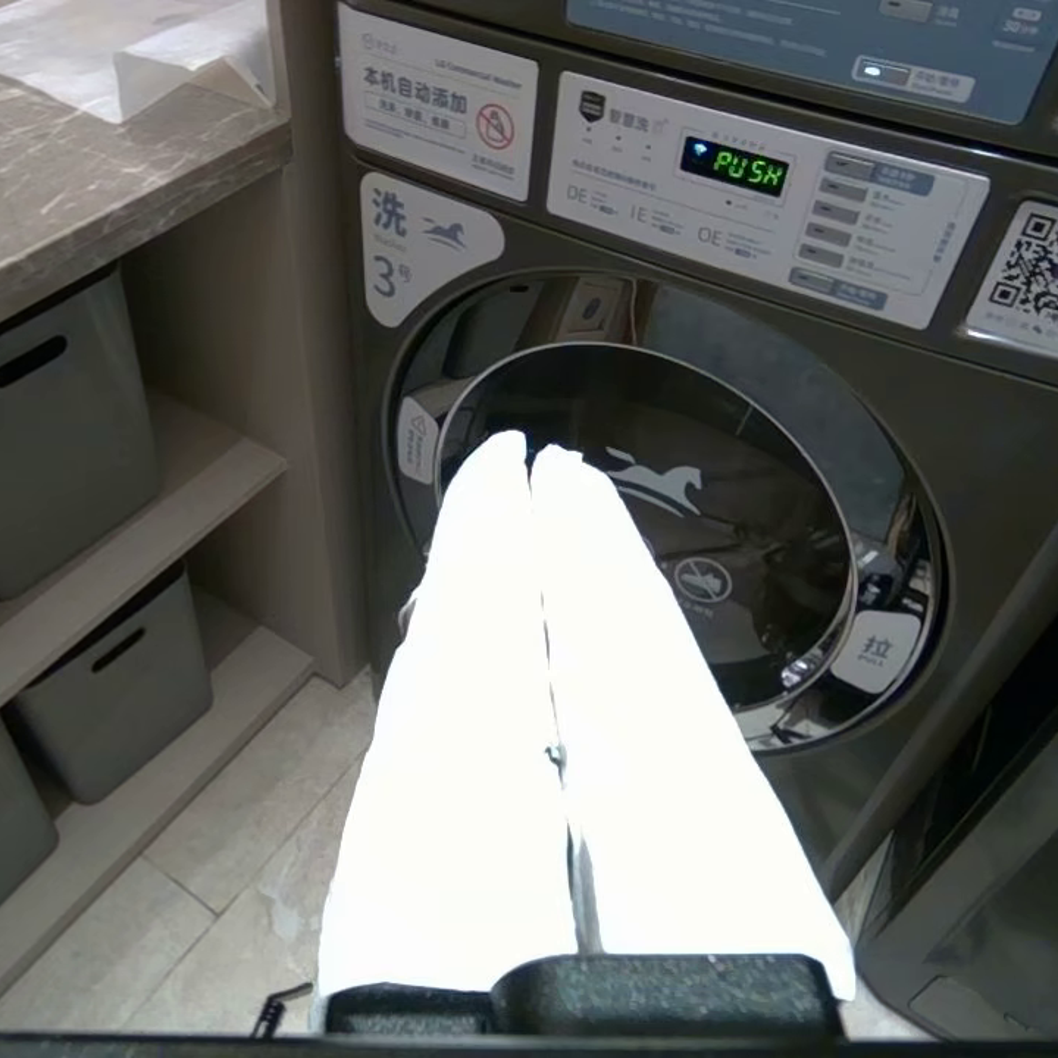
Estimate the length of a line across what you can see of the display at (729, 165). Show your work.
Real size ≈ 6.8 cm
Edges: (683, 152), (785, 181)
Size in pixels = √((785 − 683)² + (181 − 152)²) = 106 px
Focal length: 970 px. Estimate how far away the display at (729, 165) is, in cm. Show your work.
Distance = focal length × real size ÷ size in pixels = 970 × 6.8 ÷ 106 = 62.2 cm
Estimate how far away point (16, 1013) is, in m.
1.13
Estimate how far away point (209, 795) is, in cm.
132.6
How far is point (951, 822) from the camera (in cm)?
94.8
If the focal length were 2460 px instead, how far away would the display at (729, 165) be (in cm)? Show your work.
Distance = focal length × real size ÷ size in pixels = 2460 × 6.8 ÷ 106 = 157.8 cm
